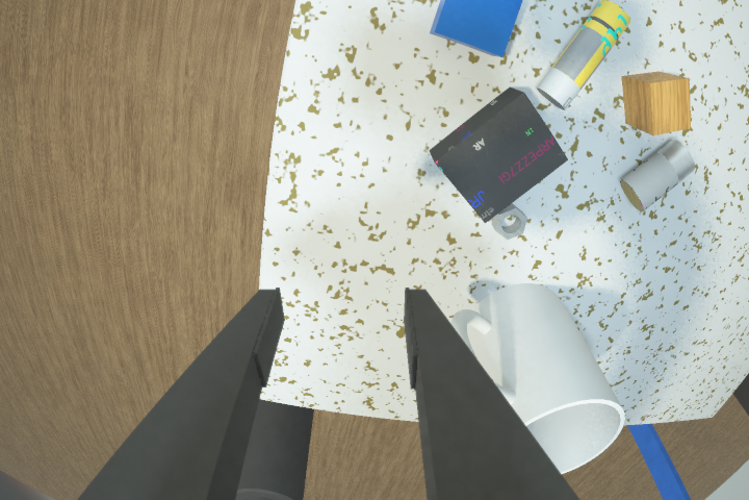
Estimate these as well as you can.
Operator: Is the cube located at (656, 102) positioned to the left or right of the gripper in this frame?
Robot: My answer: right.
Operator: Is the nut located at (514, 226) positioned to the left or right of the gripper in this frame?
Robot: My answer: right.
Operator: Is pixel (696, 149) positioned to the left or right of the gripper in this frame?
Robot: My answer: right.
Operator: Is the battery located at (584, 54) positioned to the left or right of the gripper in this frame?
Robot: My answer: right.
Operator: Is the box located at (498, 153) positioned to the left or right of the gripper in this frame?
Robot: My answer: right.
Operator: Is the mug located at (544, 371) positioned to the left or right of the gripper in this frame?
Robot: My answer: right.
